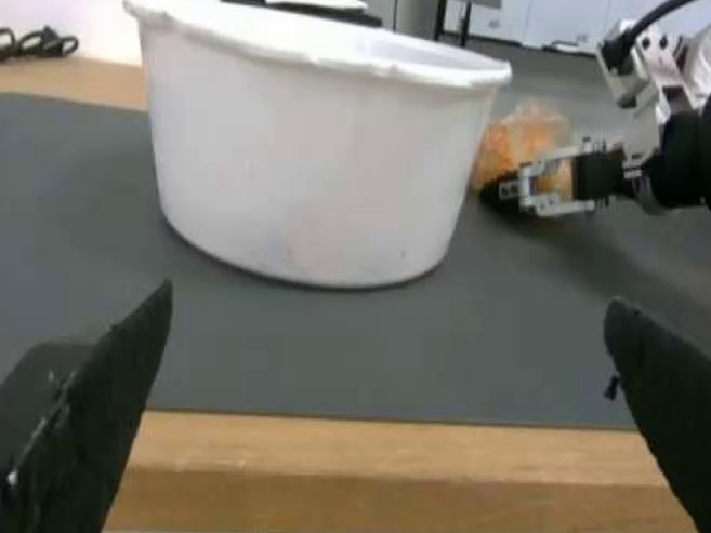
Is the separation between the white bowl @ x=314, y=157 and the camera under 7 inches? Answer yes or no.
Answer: No.
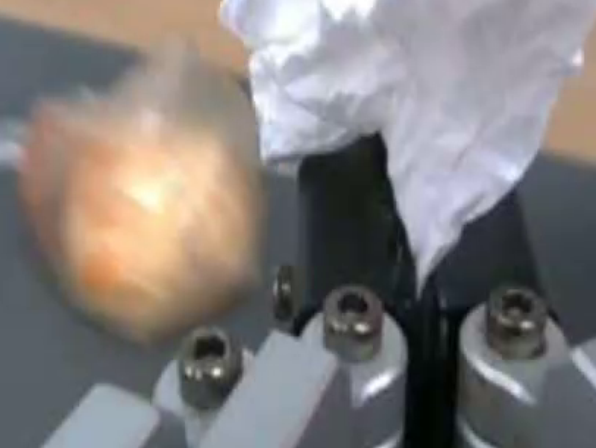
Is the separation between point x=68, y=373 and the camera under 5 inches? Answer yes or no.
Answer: No.
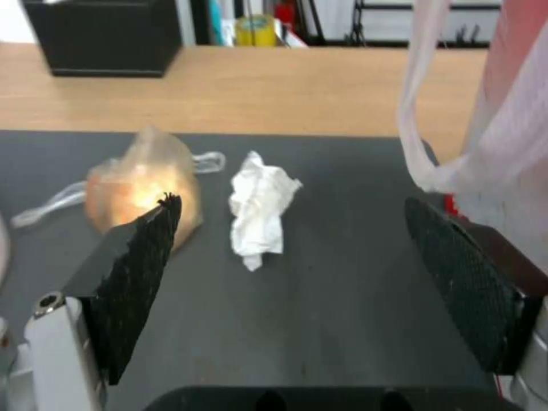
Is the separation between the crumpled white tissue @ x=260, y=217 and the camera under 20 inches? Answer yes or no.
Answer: Yes.
